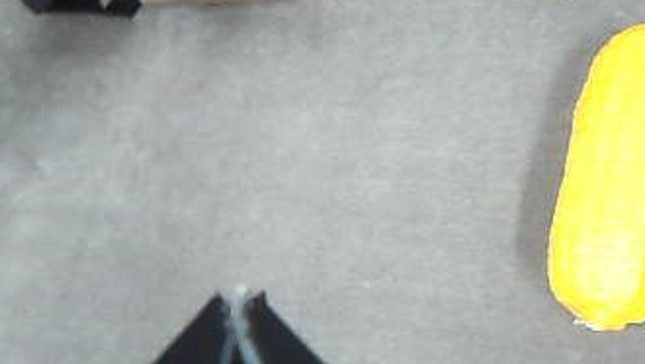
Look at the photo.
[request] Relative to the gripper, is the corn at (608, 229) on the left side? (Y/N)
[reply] N
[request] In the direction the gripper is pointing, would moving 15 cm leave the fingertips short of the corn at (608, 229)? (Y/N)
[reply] Y
